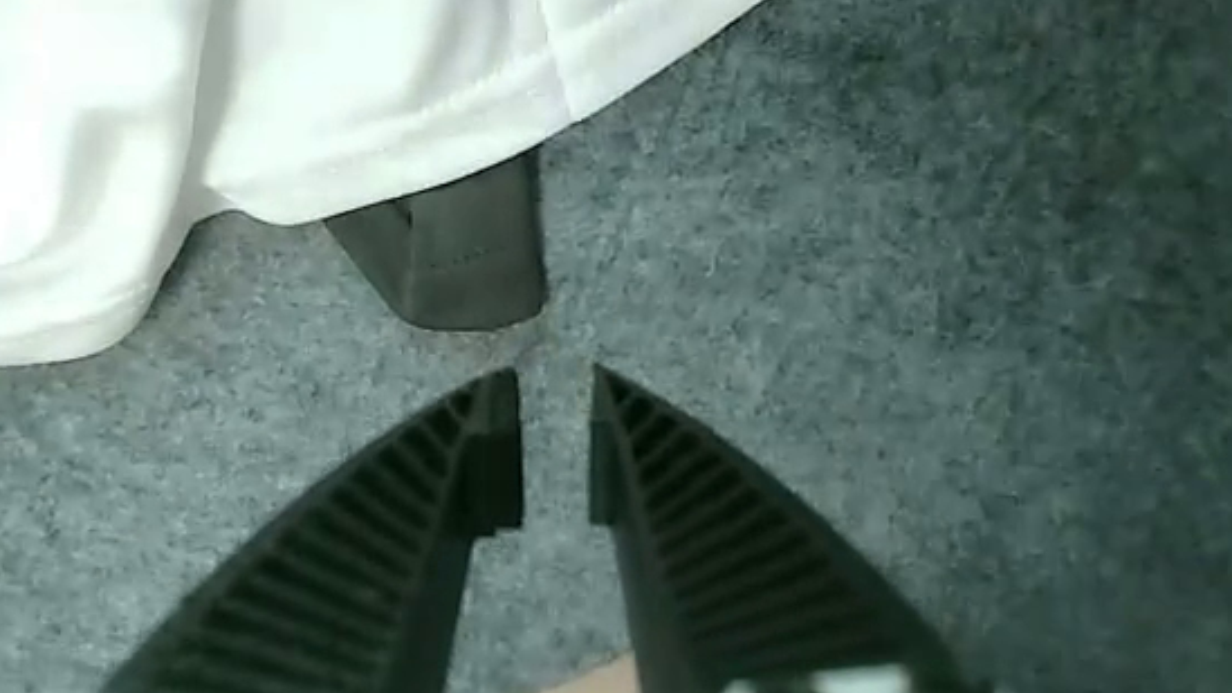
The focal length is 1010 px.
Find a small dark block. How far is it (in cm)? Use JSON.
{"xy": [449, 254], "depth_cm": 22.4}
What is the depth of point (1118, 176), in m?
0.226
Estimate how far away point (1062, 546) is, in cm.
24.3
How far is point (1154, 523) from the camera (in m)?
0.241
